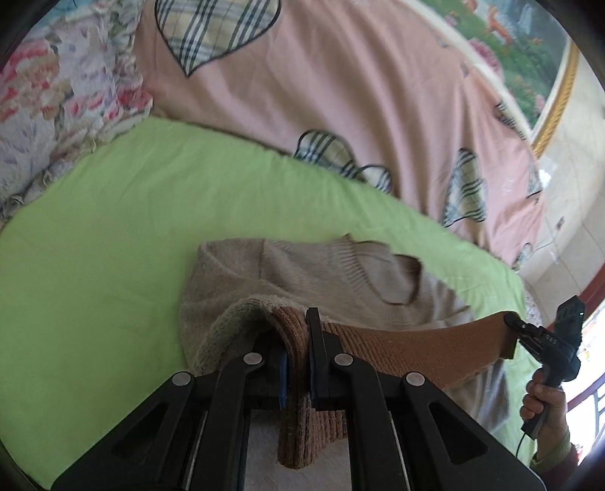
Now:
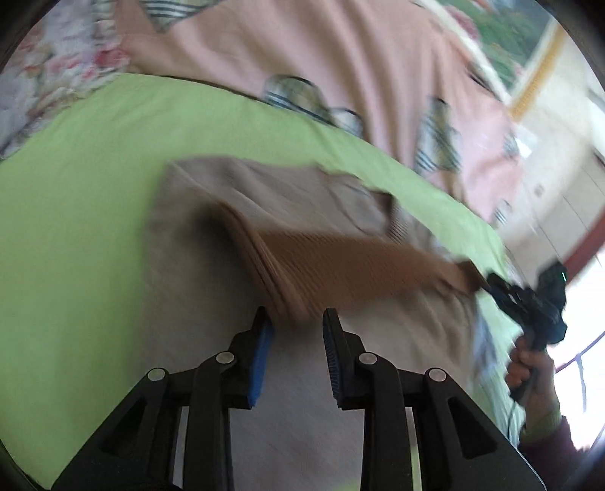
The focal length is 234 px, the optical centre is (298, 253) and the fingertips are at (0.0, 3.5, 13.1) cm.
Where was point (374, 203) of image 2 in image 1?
[401, 269]
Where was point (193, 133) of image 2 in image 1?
[222, 198]
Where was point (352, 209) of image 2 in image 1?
[379, 282]
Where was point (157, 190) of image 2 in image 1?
[189, 272]
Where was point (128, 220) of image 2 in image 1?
[162, 303]
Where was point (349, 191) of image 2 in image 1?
[377, 262]
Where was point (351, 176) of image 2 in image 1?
[378, 243]
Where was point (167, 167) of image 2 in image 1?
[198, 252]
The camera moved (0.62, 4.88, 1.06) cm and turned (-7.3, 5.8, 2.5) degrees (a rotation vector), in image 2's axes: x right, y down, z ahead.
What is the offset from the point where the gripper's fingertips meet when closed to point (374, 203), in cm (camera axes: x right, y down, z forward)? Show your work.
In image 1: (401, 269)
Lens distortion: too large to triangulate
Depth by eye ≈ 31.5 cm
Right of the camera ≈ 10.8 cm
Down from the camera ≈ -7.2 cm
Offset = (right, down, depth) - fingertips = (10.8, -7.2, 31.5) - (0.0, 3.5, 13.1) = (10.8, -10.7, 18.4) cm
If I closed now, would that point be between the fingertips? no
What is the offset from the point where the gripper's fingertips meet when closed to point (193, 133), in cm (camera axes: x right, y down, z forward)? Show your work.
In image 1: (222, 198)
Lens distortion: too large to triangulate
Depth by eye ≈ 21.9 cm
Right of the camera ≈ -11.9 cm
Down from the camera ≈ -13.5 cm
Offset = (right, down, depth) - fingertips = (-11.9, -13.5, 21.9) - (0.0, 3.5, 13.1) = (-11.9, -17.0, 8.8) cm
If I closed now, would that point be between the fingertips? no
